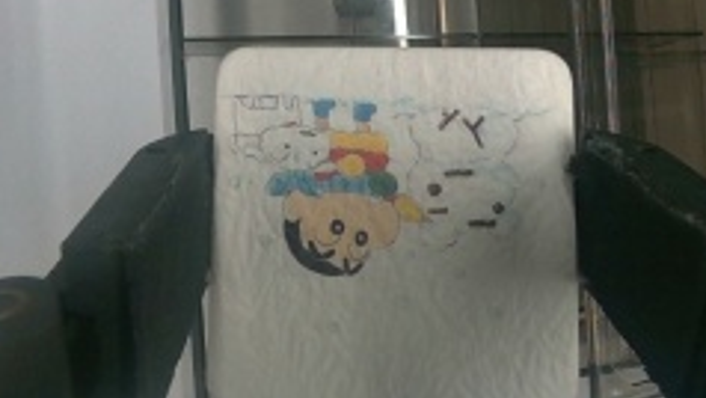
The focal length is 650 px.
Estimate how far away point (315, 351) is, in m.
0.086
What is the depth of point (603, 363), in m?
0.123
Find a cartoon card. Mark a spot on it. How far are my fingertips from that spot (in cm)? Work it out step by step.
Where the fingertips would meet: at (385, 176), depth ~ 11.2 cm
Cartoon card: at (393, 289), depth ~ 8.6 cm
Forward = object depth - fingertip depth = 8.6 - 11.2 = -2.6 cm
Right of the fingertips ~ -0.1 cm
Down from the fingertips ~ 1.4 cm
Distance = sqrt(forward**2 + right**2 + down**2) = sqrt((-2.6)**2 + (-0.1)**2 + 1.4**2) = 3.0 cm
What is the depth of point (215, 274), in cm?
8.8
